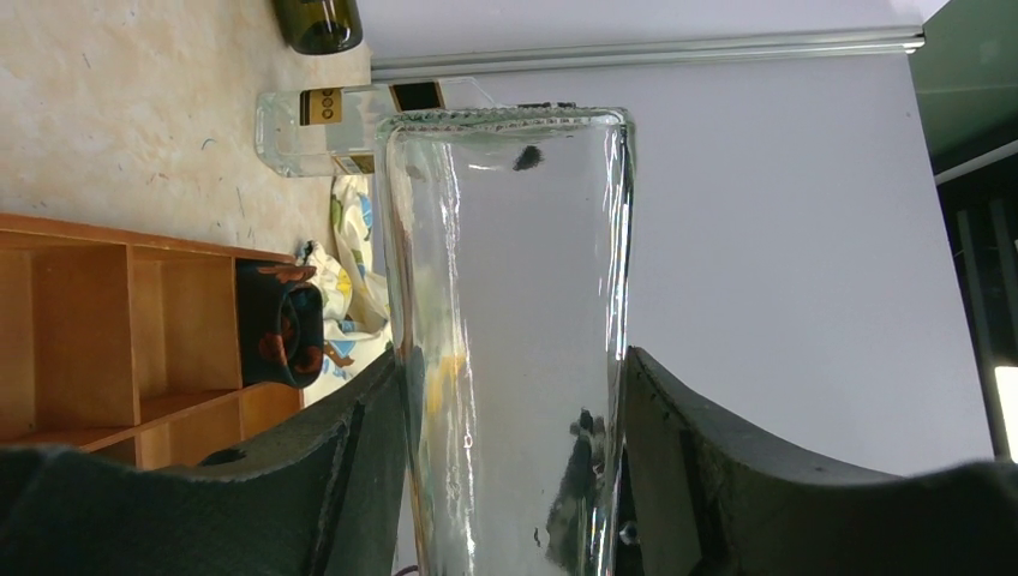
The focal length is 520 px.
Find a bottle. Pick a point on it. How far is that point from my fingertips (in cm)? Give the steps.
Where the fingertips would meet: at (517, 355), depth ~ 14.9 cm
Bottle: at (512, 300), depth ~ 11.2 cm
Forward = object depth - fingertip depth = 11.2 - 14.9 = -3.7 cm
Right of the fingertips ~ -0.1 cm
Down from the fingertips ~ -1.7 cm
Total distance = sqrt(forward**2 + right**2 + down**2) = sqrt((-3.7)**2 + (-0.1)**2 + (-1.7)**2) = 4.1 cm
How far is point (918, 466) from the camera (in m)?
0.779
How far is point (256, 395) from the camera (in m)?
0.390
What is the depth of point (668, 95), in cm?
89.8
